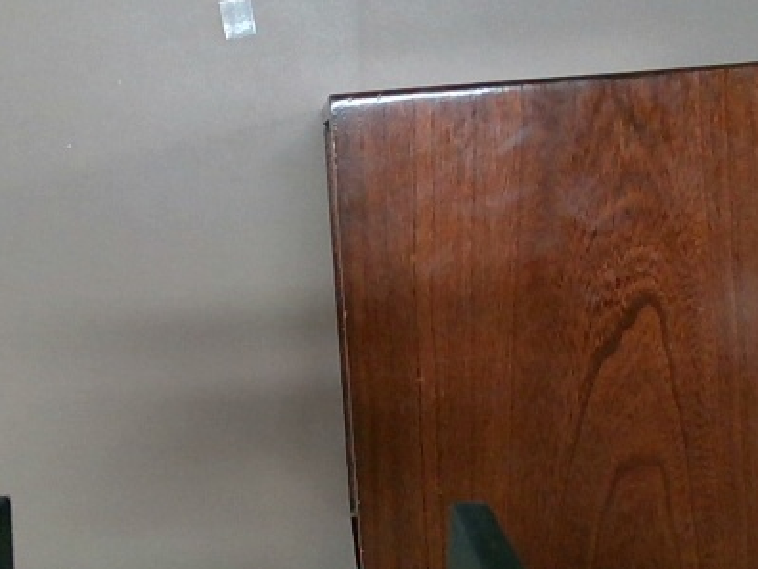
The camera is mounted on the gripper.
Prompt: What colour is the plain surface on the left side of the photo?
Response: It is a greyish beige.

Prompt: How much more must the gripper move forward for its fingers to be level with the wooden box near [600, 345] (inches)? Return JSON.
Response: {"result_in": 8.7}

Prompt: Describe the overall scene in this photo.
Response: A glossy reddish-brown wooden panel or box top fills much of the right side, resting against a plain greyish surface. A small shiny piece of what looks like clear tape is near the top, and dark gripper parts show at the bottom edge.

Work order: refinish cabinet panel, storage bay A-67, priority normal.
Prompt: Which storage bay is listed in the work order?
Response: Bay A-67

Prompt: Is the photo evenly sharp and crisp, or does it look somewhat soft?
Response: It looks somewhat soft, with slightly blurred fine detail.

